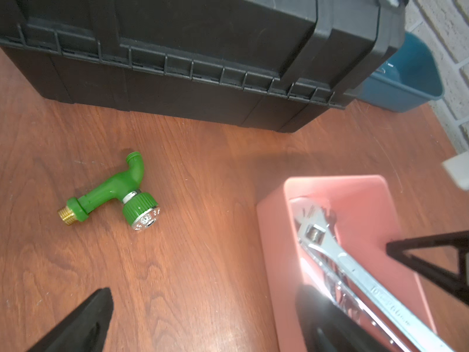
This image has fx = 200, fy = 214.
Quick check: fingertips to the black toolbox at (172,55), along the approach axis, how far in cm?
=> around 16.0 centimeters
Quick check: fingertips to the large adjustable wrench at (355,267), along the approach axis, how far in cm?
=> around 10.6 centimeters
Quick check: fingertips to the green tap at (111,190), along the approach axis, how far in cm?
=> around 13.5 centimeters
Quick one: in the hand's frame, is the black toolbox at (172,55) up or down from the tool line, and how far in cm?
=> up 10.2 centimeters
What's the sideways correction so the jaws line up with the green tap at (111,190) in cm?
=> left 11.0 centimeters
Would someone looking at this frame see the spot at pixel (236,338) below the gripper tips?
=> yes
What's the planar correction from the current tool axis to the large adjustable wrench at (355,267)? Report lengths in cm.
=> right 18.2 centimeters, down 11.2 centimeters
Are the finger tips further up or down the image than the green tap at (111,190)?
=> down
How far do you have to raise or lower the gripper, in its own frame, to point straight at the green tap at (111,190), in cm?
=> down 2.6 centimeters
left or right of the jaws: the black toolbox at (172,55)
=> left
